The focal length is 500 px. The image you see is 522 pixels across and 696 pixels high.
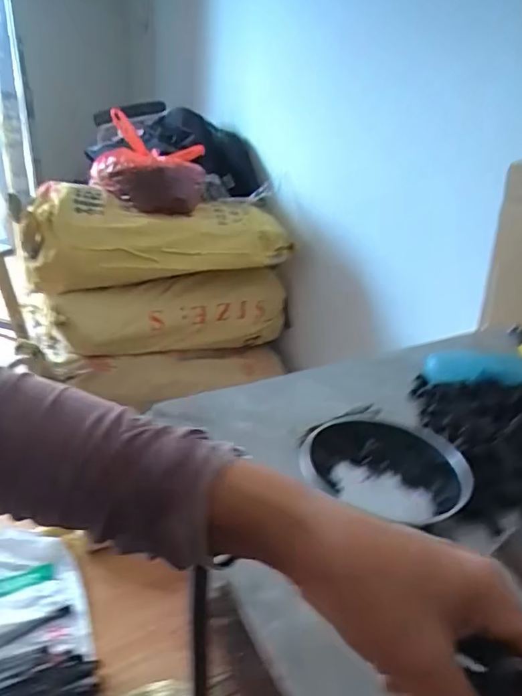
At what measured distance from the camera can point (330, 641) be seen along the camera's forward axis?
1.069ft

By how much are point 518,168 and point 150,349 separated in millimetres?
904

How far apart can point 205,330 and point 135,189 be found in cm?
39.0

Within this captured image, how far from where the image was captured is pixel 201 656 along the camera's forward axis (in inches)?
43.25

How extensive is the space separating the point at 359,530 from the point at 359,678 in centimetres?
15.8

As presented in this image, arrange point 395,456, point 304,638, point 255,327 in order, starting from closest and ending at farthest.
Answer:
point 304,638, point 395,456, point 255,327

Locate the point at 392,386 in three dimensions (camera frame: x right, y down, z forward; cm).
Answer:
(16.4, 4.8, 62.4)

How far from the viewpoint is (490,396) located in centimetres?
59.3

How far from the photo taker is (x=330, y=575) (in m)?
0.21

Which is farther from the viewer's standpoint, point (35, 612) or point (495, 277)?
point (35, 612)

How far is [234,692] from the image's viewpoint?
927 millimetres

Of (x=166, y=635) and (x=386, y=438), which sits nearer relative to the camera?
(x=386, y=438)

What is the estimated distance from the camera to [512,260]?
0.85 metres

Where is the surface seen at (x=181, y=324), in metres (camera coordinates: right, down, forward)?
(-0.199, -0.060, 1.259)

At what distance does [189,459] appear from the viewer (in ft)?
0.77

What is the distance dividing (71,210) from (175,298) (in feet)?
1.05

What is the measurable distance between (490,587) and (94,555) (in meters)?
1.32

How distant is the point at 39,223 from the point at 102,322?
0.874 ft

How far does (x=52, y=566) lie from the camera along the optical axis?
50.58 inches

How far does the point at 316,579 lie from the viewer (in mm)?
217

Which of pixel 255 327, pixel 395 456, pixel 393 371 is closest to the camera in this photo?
pixel 395 456

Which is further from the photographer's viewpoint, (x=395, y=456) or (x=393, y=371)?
(x=393, y=371)

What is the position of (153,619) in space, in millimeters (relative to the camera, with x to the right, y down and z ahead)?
(-255, 645, 1191)
